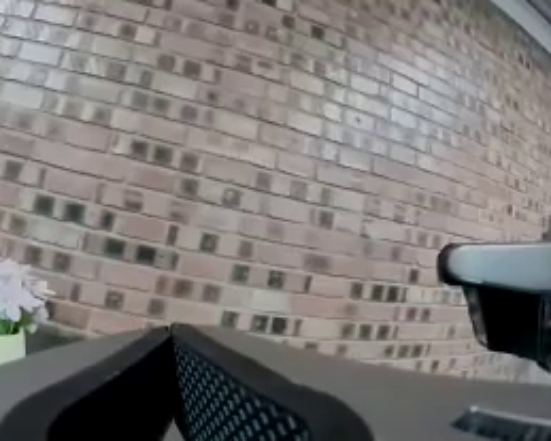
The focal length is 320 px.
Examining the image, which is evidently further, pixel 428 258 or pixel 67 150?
pixel 428 258

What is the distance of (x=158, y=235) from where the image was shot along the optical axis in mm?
714

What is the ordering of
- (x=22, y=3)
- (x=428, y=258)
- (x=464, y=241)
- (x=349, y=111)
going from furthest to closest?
(x=464, y=241)
(x=428, y=258)
(x=349, y=111)
(x=22, y=3)

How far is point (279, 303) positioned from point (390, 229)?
1.334 feet

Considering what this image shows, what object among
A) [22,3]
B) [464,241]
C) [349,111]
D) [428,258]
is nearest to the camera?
[22,3]

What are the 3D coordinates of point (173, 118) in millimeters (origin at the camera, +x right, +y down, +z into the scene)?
(-238, -244, 714)

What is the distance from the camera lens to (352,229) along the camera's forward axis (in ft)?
3.09

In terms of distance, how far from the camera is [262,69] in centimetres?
80.9

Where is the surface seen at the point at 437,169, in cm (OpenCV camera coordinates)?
(55.4, -15.6, 109.2)

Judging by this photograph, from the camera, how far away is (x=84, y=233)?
0.64m

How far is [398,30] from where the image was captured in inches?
40.50

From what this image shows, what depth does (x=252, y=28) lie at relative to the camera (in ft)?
2.60

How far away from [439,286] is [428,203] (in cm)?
28.2

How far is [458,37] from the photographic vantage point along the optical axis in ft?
3.88

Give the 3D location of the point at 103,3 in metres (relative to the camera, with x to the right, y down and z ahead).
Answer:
(-0.415, -0.553, 0.615)

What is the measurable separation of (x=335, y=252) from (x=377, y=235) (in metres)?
0.16

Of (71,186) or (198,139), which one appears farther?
(198,139)

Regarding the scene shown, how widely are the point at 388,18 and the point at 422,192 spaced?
23.73 inches

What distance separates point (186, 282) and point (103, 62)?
575 millimetres

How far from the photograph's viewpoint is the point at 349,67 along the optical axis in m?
0.93

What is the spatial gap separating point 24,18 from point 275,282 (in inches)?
37.22

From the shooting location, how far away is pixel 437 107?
1.10 meters

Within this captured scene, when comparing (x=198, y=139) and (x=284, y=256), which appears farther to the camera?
(x=284, y=256)
